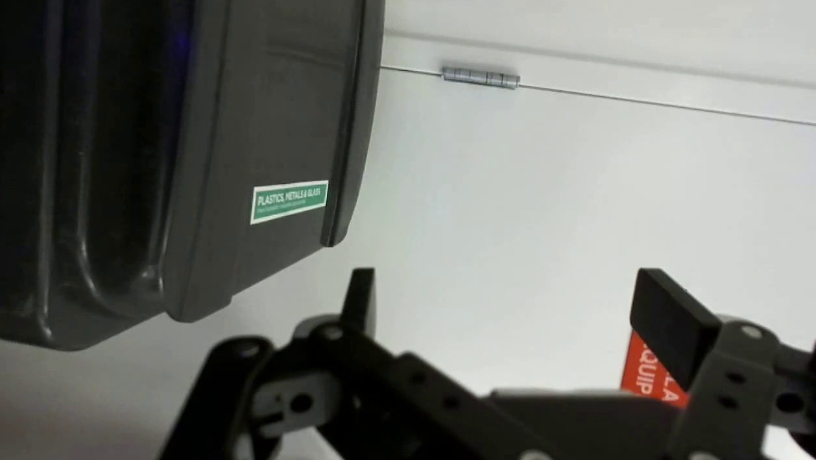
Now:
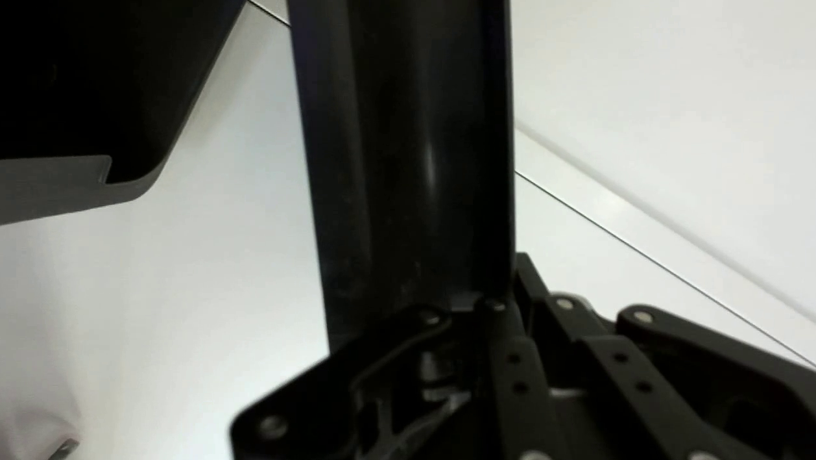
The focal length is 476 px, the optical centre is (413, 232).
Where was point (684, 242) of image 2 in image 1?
[790, 78]
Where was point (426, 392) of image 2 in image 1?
on the gripper
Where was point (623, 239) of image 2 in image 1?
[730, 101]
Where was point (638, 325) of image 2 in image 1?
on the gripper
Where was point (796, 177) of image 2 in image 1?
out of view
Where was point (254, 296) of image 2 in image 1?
[425, 287]
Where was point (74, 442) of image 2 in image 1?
out of view
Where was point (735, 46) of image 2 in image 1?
out of view
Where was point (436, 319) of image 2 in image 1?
on the gripper
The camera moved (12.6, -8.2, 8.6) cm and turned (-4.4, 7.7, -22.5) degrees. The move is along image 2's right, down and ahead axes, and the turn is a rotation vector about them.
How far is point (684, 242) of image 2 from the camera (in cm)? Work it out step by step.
In image 1: (790, 78)
Lens distortion: small
Without the rotation = (790, 78) rotated by (4.4, -7.7, 22.5) degrees = (734, 188)
Disparity in y = 188 - 242 = -54 px
Pixels from centre = 188 - 232 = -44 px
Depth = (focal length * move down - pixels from centre * move ahead) / disparity = (476 * (-8.2) - (-44) * 8.6) / (-54) = (-3903.2 - (-378.4)) / (-54) = -3524.8 / (-54) = 65.3 cm
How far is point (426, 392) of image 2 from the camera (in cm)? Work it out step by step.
In image 1: it moves with the camera, so can't triangulate
Depth: about 12.3 cm
